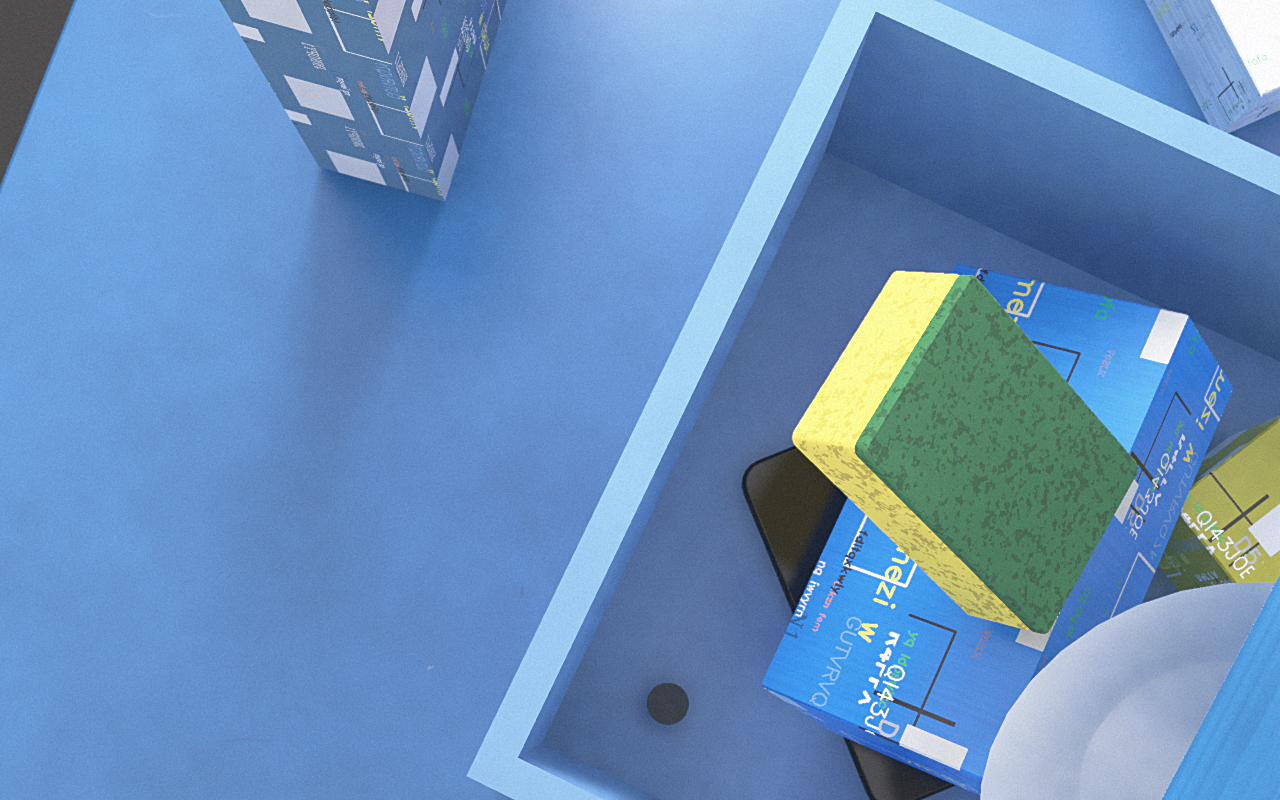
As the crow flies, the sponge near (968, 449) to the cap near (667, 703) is 21.2 centimetres.
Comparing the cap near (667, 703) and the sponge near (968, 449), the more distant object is the cap.
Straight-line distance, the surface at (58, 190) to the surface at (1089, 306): 43.2 centimetres.
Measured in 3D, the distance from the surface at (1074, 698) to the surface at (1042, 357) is 11.6 centimetres.
